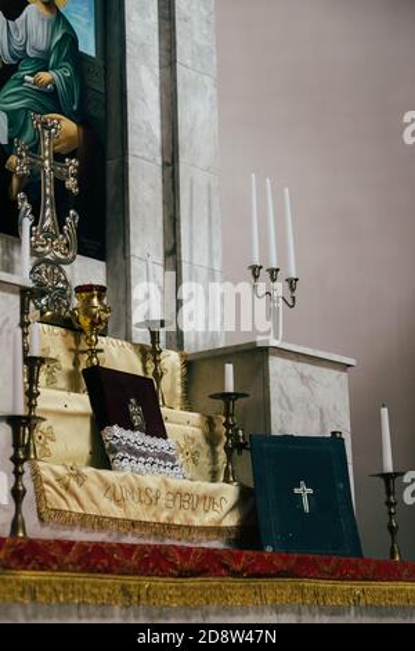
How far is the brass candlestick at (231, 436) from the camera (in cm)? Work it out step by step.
Endpoints: (220, 392), (235, 482)
True span ≈ 38.5 cm
Span in pixels = √((235 − 220)² + (482 − 392)²) = 91 px
Focal length ≈ 1410 px
Distance from the camera = focal length × true span / span in pixels = 1410 × 38.5 / 91 = 596.5 cm
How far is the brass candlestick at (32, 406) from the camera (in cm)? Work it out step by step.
Endpoints: (43, 356), (28, 458)
True span ≈ 37.0 cm
Span in pixels = √((43 − 28)² + (458 − 356)²) = 103 px
Distance from the camera = focal length × true span / span in pixels = 1410 × 37.0 / 103 = 506.5 cm
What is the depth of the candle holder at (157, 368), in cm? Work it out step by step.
Endpoints: (161, 318), (161, 404)
True span ≈ 38.3 cm
Span in pixels = 404 − 318 = 86 px
Distance from the camera = focal length × true span / span in pixels = 1410 × 38.3 / 86 = 627.9 cm
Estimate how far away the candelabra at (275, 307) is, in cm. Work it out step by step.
Endpoints: (261, 264), (275, 340)
True span ≈ 37.4 cm
Span in pixels = √((275 − 261)² + (340 − 264)²) = 77 px
Distance from the camera = focal length × true span / span in pixels = 1410 × 37.4 / 77 = 684.9 cm
